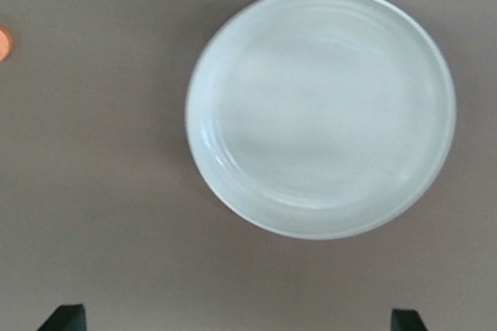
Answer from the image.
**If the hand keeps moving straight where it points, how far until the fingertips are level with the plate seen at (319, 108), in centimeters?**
Close to 24.5 cm.

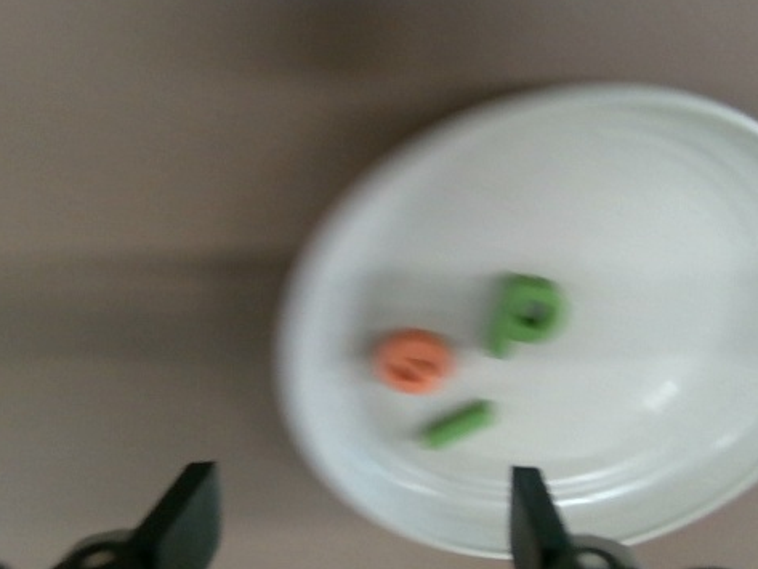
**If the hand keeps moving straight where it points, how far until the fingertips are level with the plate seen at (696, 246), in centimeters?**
Close to 6.1 cm.

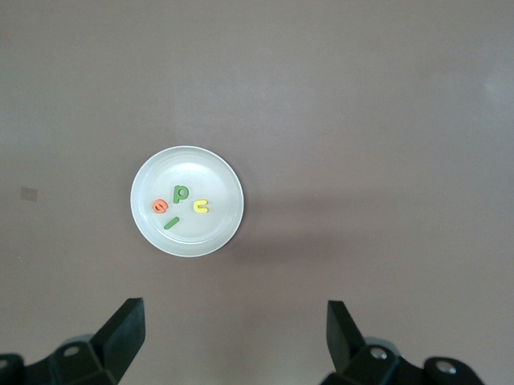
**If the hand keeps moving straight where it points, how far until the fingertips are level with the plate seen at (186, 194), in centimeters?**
Close to 40.1 cm.

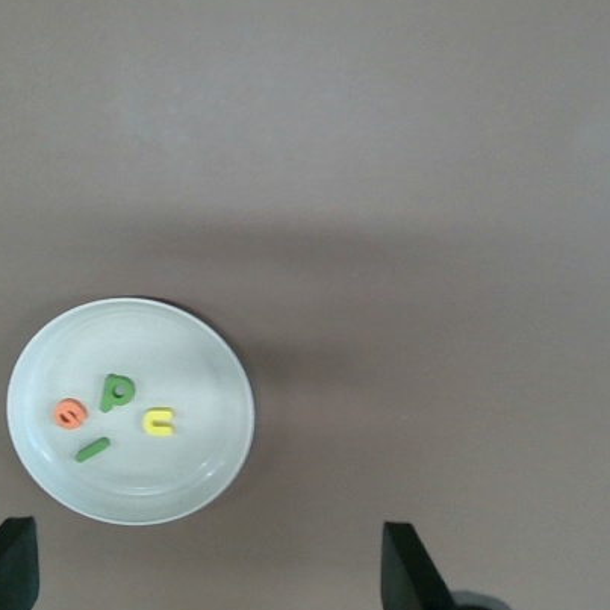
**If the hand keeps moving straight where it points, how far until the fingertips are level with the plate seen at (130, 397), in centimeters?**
Close to 31.9 cm.

